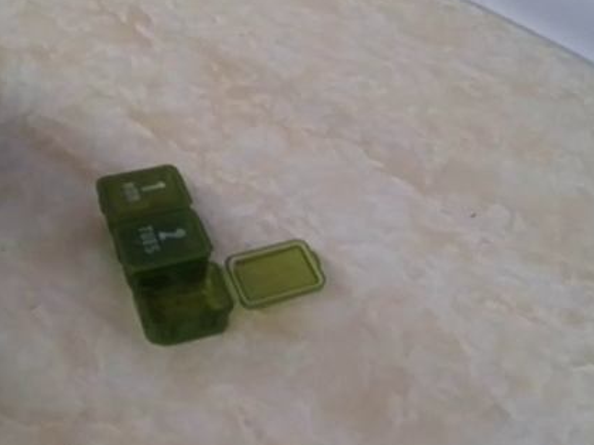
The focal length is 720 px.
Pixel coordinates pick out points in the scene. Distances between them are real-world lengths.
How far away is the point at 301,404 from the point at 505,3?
411 mm

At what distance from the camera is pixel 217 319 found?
30.6cm

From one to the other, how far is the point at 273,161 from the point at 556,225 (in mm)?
166

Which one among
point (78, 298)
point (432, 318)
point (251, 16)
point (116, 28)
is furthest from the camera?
point (251, 16)

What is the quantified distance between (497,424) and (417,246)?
0.10m

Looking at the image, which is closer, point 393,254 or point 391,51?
point 393,254

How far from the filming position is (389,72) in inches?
18.43

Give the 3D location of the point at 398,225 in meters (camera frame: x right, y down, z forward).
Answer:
(0.054, 0.002, 0.380)

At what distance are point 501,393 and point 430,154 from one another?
15.5 cm

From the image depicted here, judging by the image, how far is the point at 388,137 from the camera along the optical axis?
1.393 feet

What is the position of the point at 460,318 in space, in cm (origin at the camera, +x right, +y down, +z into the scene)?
(8.0, 4.7, 34.7)

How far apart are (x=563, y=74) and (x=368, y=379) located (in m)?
0.31

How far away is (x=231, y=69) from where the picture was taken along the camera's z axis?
441 mm

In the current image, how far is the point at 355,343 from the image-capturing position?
0.33m

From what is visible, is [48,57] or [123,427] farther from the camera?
[48,57]

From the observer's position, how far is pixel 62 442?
0.893 ft

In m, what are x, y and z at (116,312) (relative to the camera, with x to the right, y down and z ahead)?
(-0.081, 0.041, 0.316)

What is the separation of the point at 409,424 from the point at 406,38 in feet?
0.96

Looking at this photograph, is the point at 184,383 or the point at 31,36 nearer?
the point at 184,383

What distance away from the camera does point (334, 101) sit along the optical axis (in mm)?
438

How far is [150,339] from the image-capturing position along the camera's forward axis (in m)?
0.30

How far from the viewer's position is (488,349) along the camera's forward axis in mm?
338

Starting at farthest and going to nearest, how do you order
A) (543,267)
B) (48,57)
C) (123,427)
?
(48,57) > (543,267) > (123,427)
